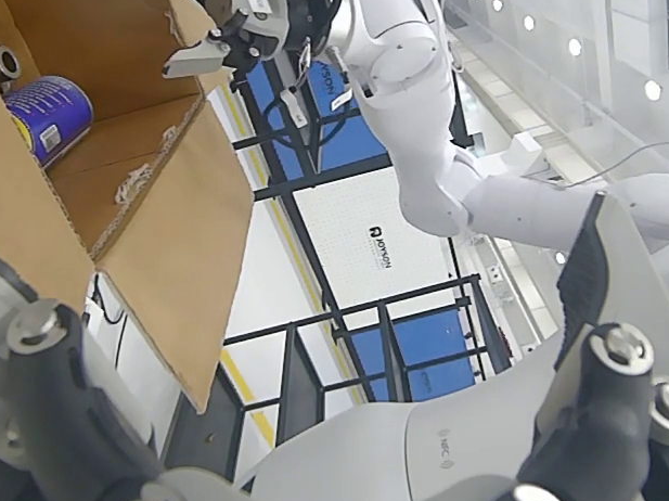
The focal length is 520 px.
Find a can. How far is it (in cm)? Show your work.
Position in the image: (53, 114)
Edge pixels: (33, 81), (72, 145)
Apparent size = √((72 − 33)² + (145 − 81)²) = 75 px
Physical size ≈ 6.2 cm
Distance from the camera = focal length × physical size ÷ apparent size = 520 × 6.2 ÷ 75 = 43.0 cm
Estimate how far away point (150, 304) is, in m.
0.30
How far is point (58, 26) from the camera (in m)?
0.50
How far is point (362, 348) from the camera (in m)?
3.51
